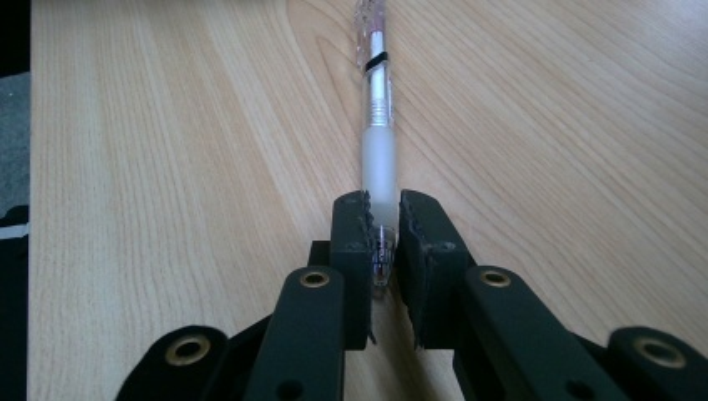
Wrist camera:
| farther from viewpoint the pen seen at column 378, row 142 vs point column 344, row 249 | the pen seen at column 378, row 142 |
